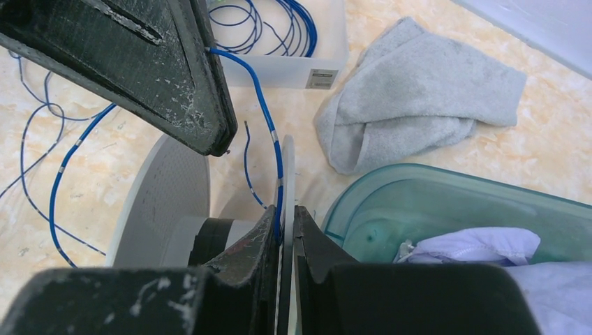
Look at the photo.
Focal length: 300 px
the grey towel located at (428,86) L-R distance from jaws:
14.5 cm to the right
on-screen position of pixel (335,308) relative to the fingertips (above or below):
below
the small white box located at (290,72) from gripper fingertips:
21.3 cm
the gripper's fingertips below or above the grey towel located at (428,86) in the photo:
below
